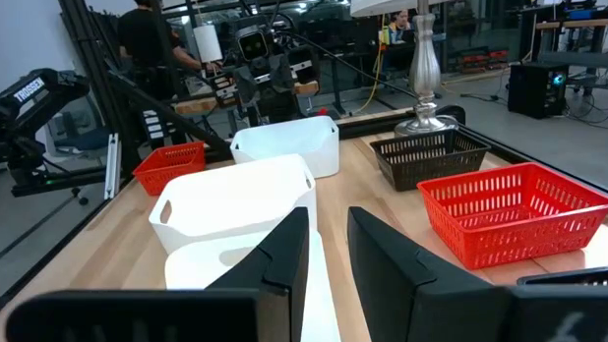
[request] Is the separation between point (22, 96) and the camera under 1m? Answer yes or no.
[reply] Yes
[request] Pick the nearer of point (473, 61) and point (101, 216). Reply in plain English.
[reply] Point (101, 216) is closer to the camera.
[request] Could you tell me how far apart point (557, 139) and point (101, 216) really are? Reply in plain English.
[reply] My estimate is 3.24m.
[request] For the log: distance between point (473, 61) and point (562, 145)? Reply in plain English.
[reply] Estimated: 2.91m.
